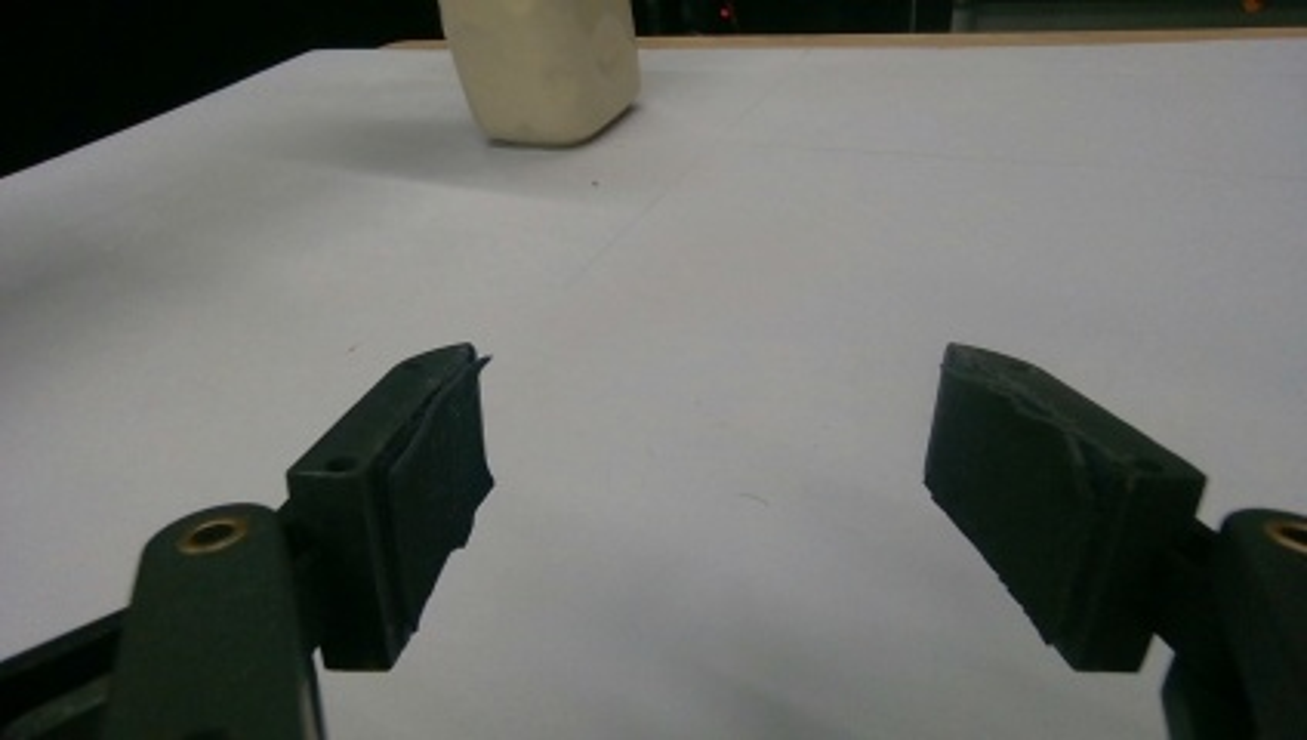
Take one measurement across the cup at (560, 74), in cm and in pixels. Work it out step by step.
Actual size ≈ 9.7 cm
Edges: (457, 74), (639, 74)
Size in pixels = 639 - 457 = 182 px
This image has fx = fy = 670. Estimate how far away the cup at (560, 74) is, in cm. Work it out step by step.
Depth = focal length * actual size / size in pixels = 670 * 9.7 / 182 = 35.7 cm
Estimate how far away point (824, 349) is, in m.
0.20
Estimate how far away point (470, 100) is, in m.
0.36
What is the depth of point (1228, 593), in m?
0.06
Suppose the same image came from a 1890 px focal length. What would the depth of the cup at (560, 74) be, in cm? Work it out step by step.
Depth = focal length * actual size / size in pixels = 1890 * 9.7 / 182 = 100.7 cm
